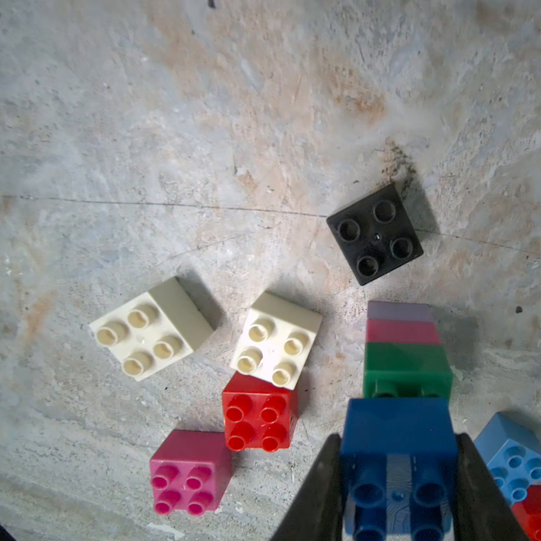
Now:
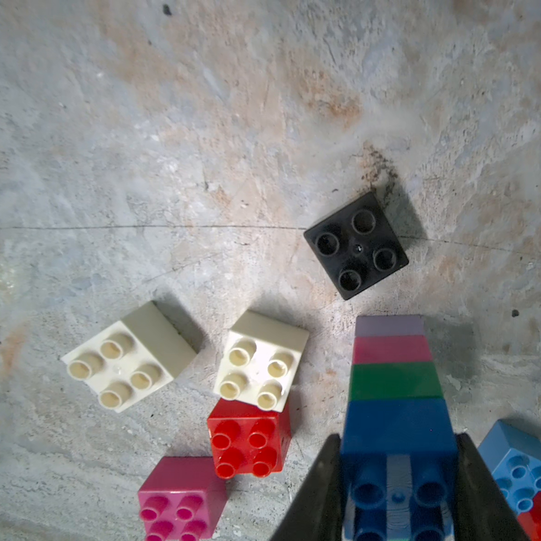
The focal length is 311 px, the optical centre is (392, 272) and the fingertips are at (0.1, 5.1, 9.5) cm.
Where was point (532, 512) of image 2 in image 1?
[526, 502]
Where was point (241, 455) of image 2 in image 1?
[251, 430]
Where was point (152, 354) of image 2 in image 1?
[175, 326]
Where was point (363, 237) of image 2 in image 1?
[382, 226]
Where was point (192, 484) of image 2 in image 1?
[202, 456]
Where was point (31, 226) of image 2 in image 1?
[66, 198]
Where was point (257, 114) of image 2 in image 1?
[288, 106]
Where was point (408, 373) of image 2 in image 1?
[416, 360]
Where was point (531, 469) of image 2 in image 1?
[527, 460]
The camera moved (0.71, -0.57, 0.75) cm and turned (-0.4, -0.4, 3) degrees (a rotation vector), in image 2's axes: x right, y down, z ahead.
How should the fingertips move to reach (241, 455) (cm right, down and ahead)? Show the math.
Match in image 1: (251, 430)
Lens distortion: small
Without the rotation = (251, 430) rotated by (0.4, 0.4, -3) degrees = (262, 434)
Disparity in x = 262 - 241 = 21 px
Pixels from centre = 262 - 392 = -130 px
Depth = (focal length × move right - pixels from centre × move ahead) / disparity = (311 × 0.71 - (-130) × 0.75) / 21 = (220.81 - (-97.5)) / 21 = 318.31 / 21 = 15.2 cm
Right of the camera ≈ -7.4 cm
Down from the camera ≈ 8.4 cm
From the fingertips = (right, down, depth) - fingertips = (-7.4, 8.4, 15.2) - (0.1, 5.1, 9.5) = (-7.5, 3.3, 5.7) cm
Between the fingers? no
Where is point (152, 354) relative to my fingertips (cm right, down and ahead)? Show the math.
Match in image 1: (175, 326)
Lens distortion: small
Without the rotation = (175, 326) rotated by (0.4, 0.4, -3) degrees = (182, 335)
Disparity in x = 182 - 152 = 30 px
Pixels from centre = 182 - 392 = -210 px
Depth = (focal length × move right - pixels from centre × move ahead) / disparity = (311 × 0.71 - (-210) × 0.75) / 30 = (220.81 - (-157.5)) / 30 = 378.31 / 30 = 12.6 cm
Right of the camera ≈ -9.8 cm
Down from the camera ≈ 3.1 cm
From the fingertips = (right, down, depth) - fingertips = (-9.8, 3.1, 12.6) - (0.1, 5.1, 9.5) = (-9.9, -2.0, 3.1) cm
Between the fingers? no
